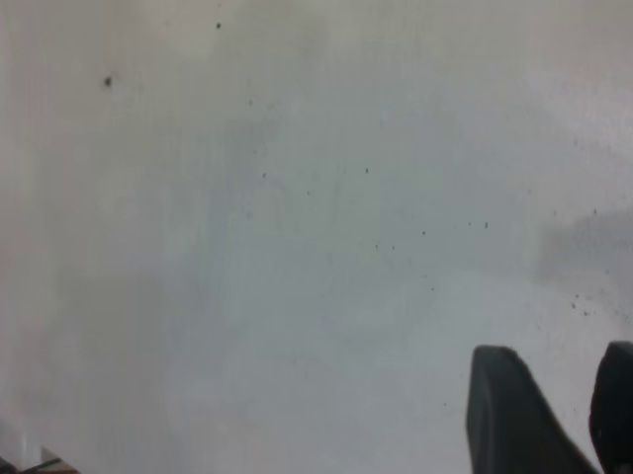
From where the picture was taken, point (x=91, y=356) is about 0.327 meters away.
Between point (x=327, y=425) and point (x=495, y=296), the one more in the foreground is point (x=495, y=296).
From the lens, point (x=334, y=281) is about 0.241 meters away.
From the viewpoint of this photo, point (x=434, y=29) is 0.197 meters away.
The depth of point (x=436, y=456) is 0.239 meters.
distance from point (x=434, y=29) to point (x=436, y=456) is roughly 0.160 meters
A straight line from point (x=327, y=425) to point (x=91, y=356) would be 0.143 meters long.
